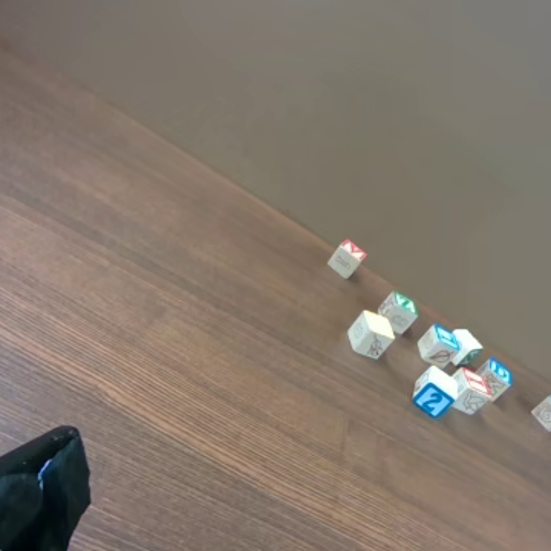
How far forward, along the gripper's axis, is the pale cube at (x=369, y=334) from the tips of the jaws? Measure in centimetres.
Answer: 32.3 centimetres
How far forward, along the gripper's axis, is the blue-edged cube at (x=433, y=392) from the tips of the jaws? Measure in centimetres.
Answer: 28.9 centimetres
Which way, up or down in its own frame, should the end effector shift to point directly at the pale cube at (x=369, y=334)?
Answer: down
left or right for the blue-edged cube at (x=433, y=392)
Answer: right
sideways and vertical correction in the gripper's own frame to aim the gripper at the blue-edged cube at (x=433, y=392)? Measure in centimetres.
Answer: right by 9.4 centimetres, down by 22.1 centimetres
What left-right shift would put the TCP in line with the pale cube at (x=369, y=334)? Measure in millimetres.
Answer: right by 36 millimetres
